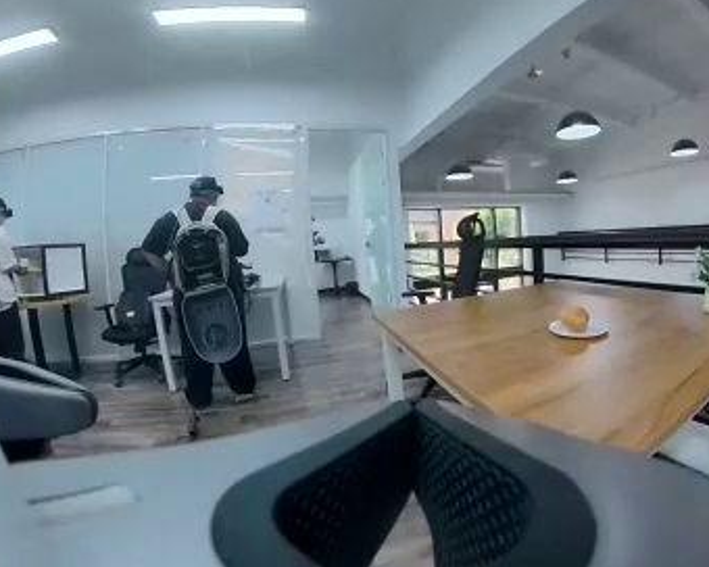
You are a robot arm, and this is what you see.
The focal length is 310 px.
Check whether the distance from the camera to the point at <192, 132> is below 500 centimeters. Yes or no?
yes
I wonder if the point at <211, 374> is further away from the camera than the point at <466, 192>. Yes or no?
no
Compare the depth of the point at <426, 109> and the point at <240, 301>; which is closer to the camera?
the point at <240, 301>
